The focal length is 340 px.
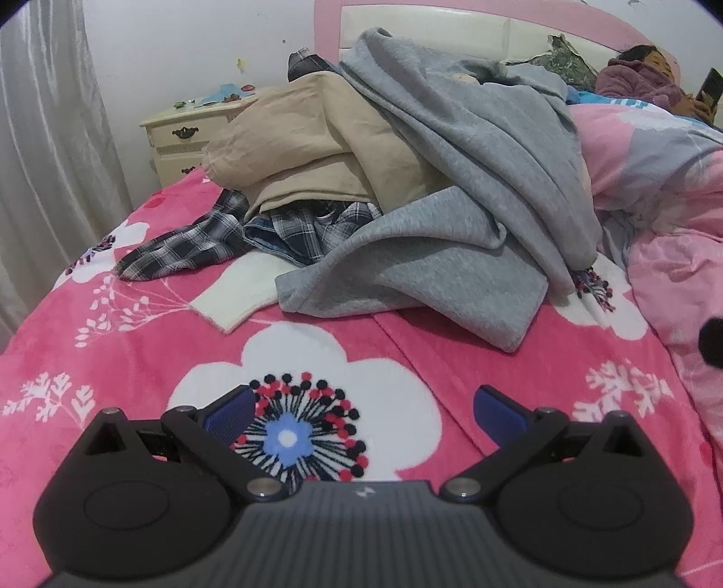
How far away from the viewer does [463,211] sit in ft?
1.016

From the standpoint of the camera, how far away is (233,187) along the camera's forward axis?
0.427m

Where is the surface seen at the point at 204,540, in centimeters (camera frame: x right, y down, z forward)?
(-2.7, 4.0, 4.3)

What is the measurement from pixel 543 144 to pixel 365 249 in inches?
9.02

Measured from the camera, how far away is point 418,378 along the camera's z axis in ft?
1.059

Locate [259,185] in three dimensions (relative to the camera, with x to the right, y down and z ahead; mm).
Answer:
(-137, -163, 410)

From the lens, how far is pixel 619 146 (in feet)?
1.061

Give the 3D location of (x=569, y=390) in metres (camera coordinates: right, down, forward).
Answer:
(0.215, 0.085, 0.297)

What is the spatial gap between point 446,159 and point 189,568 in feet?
1.146

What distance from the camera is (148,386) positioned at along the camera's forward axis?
28.5cm

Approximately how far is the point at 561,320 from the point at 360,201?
10.95 inches

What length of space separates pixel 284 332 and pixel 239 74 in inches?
60.24

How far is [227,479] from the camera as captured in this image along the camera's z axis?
63 millimetres

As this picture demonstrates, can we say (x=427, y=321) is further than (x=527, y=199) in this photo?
Yes

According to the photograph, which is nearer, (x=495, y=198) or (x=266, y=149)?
(x=495, y=198)

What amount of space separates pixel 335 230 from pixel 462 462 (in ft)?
0.865

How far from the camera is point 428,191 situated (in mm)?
332

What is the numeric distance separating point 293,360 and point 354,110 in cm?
27.2

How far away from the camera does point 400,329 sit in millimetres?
361

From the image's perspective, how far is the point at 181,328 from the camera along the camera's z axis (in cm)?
34.2
